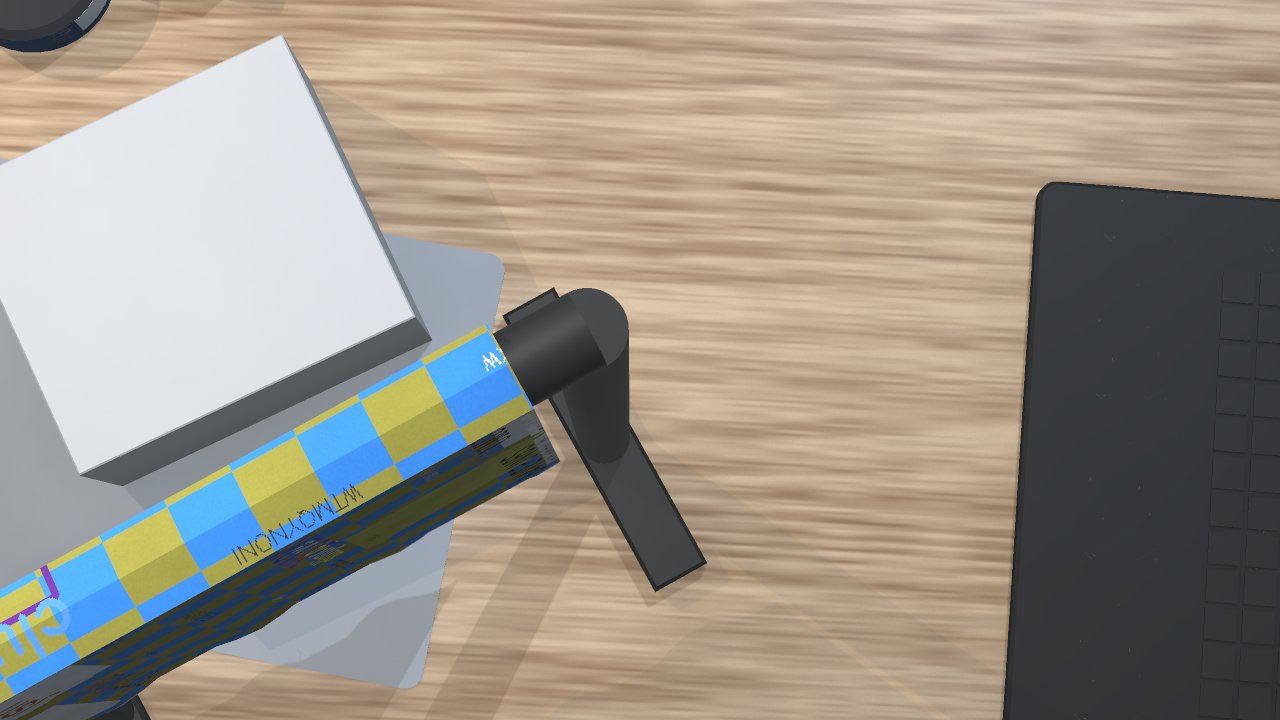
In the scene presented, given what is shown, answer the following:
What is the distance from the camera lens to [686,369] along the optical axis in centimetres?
119.0

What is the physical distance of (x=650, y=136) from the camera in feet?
3.947

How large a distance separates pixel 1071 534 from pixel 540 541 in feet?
0.878

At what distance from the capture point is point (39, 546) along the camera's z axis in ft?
3.866

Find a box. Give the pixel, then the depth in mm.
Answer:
(195, 266), 1098 mm

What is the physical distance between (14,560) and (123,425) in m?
0.136

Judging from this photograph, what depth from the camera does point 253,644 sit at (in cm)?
117.3

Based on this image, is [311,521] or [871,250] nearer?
[311,521]

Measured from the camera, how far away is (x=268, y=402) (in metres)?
1.138

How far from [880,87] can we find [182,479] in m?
0.411

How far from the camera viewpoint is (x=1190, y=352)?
1180 millimetres

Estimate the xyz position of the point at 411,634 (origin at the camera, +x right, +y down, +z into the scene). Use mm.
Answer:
(-115, 139, 1174)

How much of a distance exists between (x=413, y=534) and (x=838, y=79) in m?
0.447

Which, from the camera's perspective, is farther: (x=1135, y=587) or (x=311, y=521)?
(x=1135, y=587)

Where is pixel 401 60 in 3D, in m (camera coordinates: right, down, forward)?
(-0.124, -0.155, 1.207)

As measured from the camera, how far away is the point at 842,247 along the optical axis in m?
1.197

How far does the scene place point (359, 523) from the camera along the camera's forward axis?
29.16 inches

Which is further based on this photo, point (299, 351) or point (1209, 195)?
point (1209, 195)
